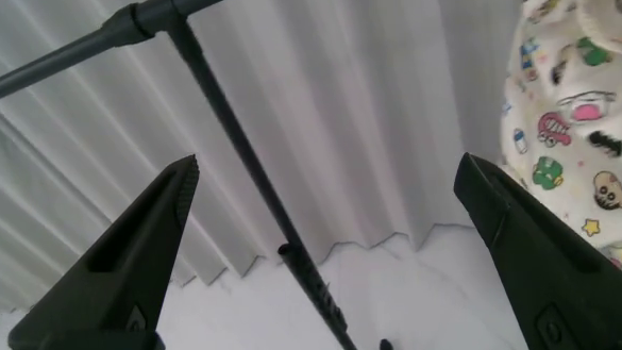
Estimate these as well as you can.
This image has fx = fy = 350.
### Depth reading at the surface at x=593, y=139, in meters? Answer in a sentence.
I'd say 0.41 m.

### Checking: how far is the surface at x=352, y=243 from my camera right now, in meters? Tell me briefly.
Close to 1.51 m.

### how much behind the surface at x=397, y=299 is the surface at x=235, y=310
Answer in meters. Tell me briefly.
0.20 m behind.

